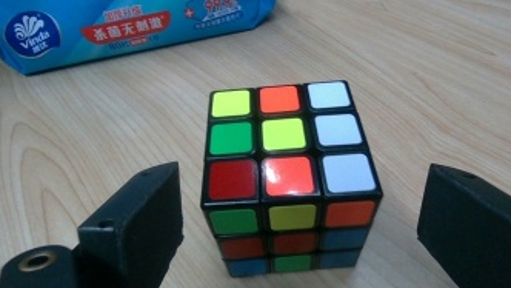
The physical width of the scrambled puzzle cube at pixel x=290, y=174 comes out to 2.1 in.
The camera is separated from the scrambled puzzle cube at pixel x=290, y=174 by 4.1 in.
